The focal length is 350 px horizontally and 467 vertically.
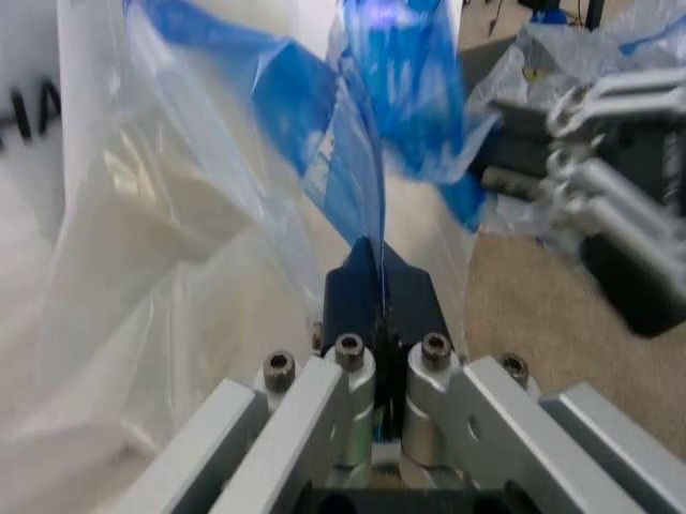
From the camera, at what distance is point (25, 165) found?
22.5cm

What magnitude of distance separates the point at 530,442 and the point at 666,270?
0.122 m

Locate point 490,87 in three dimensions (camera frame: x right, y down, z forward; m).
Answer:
(0.404, -0.345, 0.946)

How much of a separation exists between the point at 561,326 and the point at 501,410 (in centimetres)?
74.6

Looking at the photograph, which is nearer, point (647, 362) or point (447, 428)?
point (447, 428)

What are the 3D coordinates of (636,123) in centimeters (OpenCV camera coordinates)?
(13.7, -4.6, 16.2)

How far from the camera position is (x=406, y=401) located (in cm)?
9.5

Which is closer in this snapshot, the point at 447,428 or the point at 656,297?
the point at 447,428

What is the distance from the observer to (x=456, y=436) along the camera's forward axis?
84 mm

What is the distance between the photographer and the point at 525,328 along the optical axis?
0.696 metres

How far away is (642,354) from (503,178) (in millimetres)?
677

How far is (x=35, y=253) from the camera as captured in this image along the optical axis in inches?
9.76

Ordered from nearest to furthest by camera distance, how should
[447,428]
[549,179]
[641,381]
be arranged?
[447,428], [549,179], [641,381]

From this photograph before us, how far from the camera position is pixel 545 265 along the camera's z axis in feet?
2.575

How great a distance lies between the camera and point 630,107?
0.162 m

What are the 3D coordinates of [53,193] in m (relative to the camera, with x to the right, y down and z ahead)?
(-0.203, -0.033, 0.241)

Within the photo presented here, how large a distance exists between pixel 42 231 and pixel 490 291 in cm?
74.4

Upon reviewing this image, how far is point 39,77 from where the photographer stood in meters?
0.216

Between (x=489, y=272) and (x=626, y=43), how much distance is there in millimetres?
637

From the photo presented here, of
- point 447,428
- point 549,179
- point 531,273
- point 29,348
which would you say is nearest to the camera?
point 447,428

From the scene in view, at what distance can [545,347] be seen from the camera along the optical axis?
66.7cm

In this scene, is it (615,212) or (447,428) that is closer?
(447,428)

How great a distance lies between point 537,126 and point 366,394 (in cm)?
14.9
